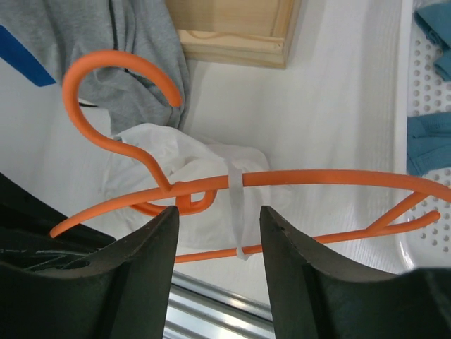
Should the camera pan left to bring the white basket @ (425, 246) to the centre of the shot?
No.
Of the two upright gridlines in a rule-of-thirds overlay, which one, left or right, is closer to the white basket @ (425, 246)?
Right.
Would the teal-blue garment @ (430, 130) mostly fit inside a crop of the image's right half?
Yes.
